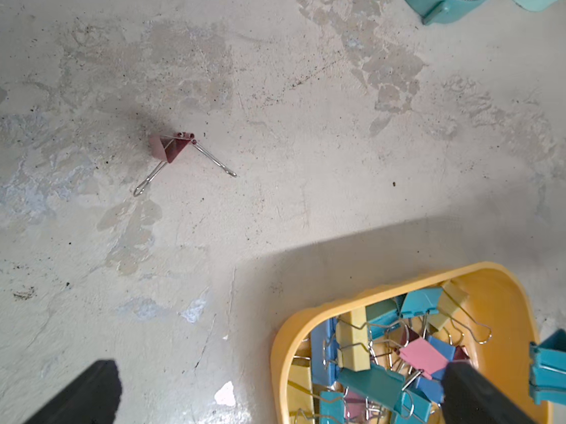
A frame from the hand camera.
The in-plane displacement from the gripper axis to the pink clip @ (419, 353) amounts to 123 millimeters right and 179 millimeters down.
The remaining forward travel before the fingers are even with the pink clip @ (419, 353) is 148 millimeters.
